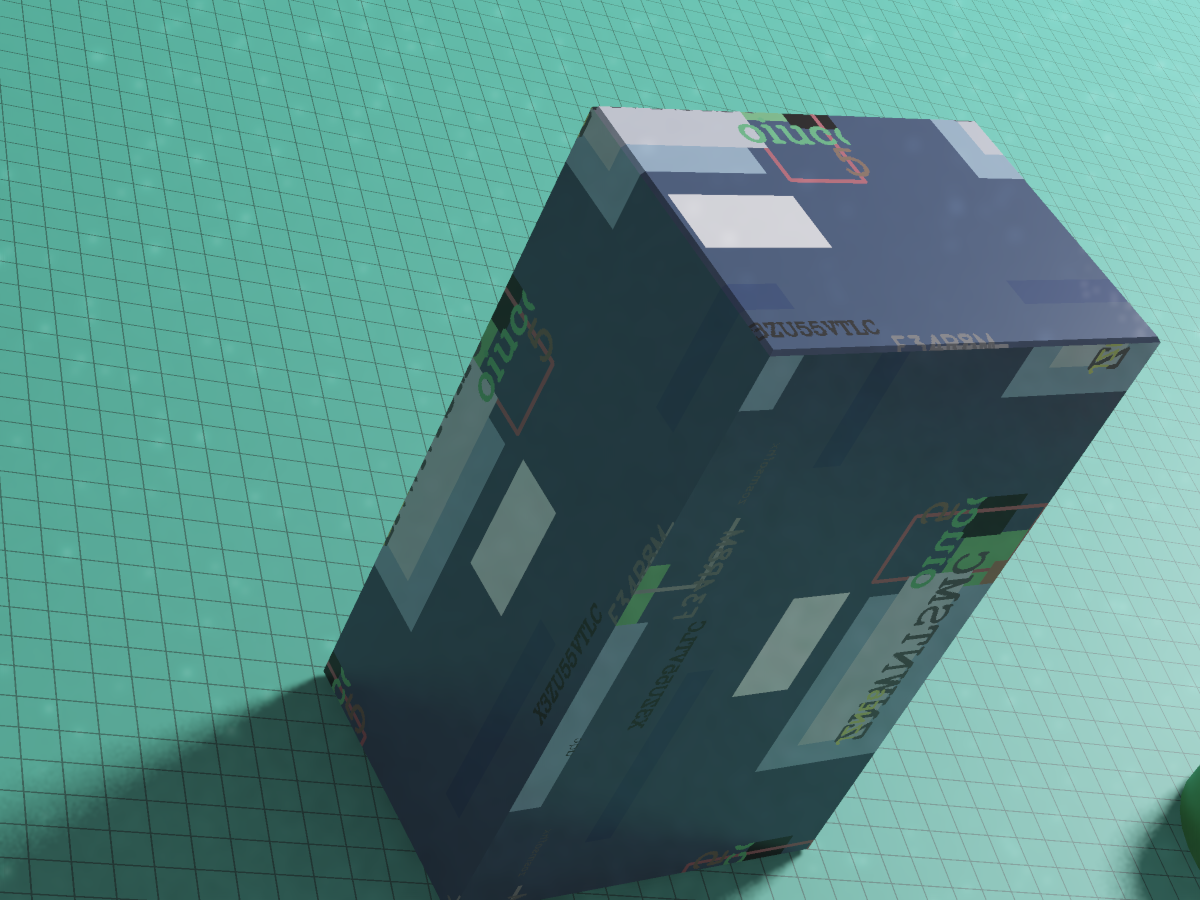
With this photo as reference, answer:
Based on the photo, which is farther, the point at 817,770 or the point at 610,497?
the point at 817,770

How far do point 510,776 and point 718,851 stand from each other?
0.245ft

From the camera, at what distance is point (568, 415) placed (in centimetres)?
45.4

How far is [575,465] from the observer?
453 millimetres

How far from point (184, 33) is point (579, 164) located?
0.285 m

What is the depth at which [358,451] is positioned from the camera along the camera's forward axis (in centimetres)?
59.4

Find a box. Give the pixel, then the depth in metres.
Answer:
[720,491], 0.429 metres

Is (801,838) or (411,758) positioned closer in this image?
(411,758)

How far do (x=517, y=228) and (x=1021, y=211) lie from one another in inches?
9.48

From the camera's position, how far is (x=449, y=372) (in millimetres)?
631

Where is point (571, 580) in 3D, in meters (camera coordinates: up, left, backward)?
(-0.024, 0.005, -0.456)

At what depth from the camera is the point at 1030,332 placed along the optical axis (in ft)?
1.455

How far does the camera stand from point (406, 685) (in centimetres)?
50.5

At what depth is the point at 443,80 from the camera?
2.413 feet

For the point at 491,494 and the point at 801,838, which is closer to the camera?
the point at 491,494

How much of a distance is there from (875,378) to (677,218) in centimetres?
4.4

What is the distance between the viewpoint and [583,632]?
0.453m

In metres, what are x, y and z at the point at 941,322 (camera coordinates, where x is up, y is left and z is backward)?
(0.023, -0.060, -0.434)
